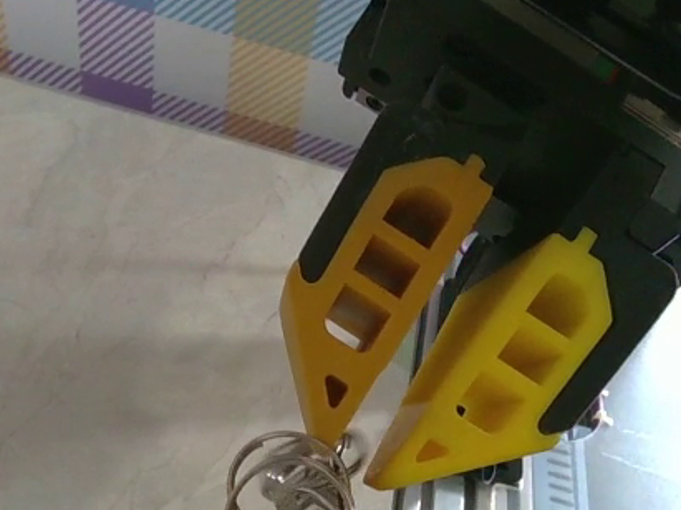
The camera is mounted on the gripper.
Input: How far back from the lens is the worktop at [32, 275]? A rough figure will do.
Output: 506 mm
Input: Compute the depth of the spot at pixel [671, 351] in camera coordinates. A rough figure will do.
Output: 587 mm
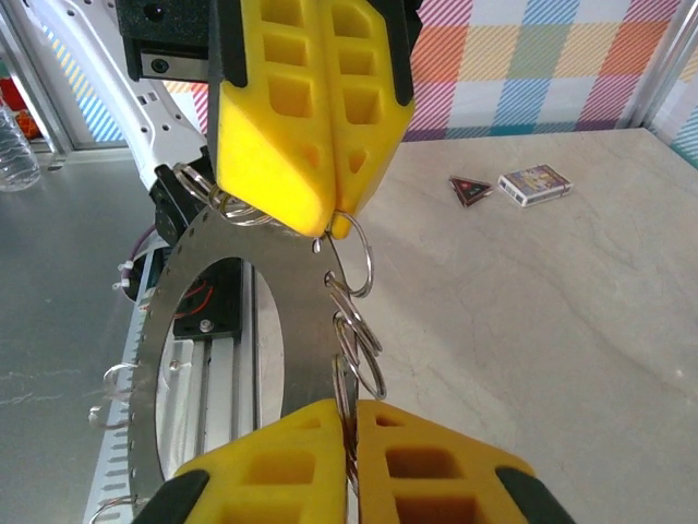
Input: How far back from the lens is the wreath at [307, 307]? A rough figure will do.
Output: 116 mm
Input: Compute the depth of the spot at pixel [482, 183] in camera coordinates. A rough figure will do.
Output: 634 mm
